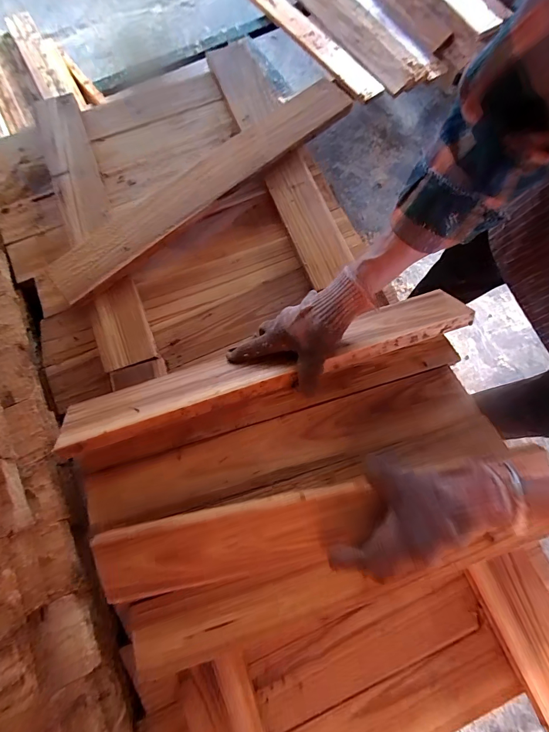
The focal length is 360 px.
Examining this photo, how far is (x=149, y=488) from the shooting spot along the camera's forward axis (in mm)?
414

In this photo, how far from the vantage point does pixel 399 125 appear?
124.4cm

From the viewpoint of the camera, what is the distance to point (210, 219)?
0.557 metres

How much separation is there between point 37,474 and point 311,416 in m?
0.312

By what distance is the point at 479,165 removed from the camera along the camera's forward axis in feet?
0.956

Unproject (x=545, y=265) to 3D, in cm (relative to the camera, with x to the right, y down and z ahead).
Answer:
(37.2, -13.8, 49.0)

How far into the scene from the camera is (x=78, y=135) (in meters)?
0.594

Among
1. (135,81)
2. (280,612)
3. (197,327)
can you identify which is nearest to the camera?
(280,612)

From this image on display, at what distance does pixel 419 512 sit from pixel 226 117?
0.675 m

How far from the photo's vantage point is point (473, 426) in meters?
0.433

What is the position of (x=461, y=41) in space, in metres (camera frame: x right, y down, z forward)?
(0.536, -0.929, 1.022)

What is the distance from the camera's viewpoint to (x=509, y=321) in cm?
102.5

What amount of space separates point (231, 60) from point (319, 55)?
24.00 inches

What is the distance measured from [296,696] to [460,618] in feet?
0.672

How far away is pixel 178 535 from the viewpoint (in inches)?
14.19

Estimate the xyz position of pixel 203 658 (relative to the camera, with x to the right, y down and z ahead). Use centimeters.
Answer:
(-7.3, 30.0, 36.6)

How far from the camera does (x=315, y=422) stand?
43.4 cm

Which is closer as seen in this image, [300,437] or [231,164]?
[300,437]

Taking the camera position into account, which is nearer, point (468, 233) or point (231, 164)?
point (468, 233)

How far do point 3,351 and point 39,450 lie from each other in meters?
0.133

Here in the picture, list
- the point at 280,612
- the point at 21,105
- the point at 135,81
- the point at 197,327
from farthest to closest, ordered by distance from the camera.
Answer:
the point at 135,81 > the point at 21,105 > the point at 197,327 > the point at 280,612

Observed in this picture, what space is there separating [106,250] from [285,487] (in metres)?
0.404

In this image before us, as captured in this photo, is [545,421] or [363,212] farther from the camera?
[363,212]
